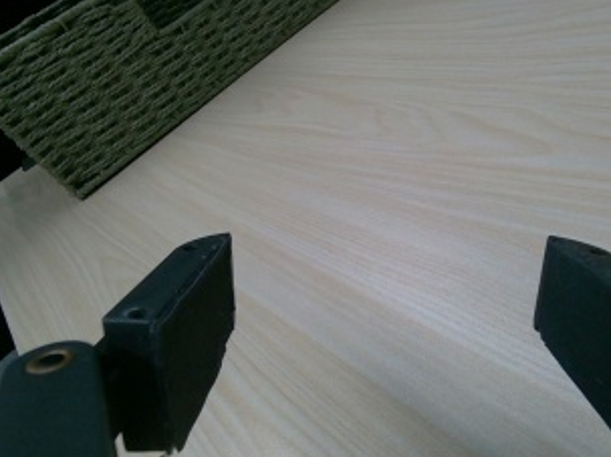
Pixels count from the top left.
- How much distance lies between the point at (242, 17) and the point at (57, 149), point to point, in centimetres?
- 21.0cm
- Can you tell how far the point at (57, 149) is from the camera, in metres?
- 0.379m
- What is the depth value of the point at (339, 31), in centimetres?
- 42.1cm
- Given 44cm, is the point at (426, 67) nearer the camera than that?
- Yep
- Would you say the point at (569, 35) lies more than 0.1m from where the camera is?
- Yep
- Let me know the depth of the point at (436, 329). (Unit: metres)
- 0.158m
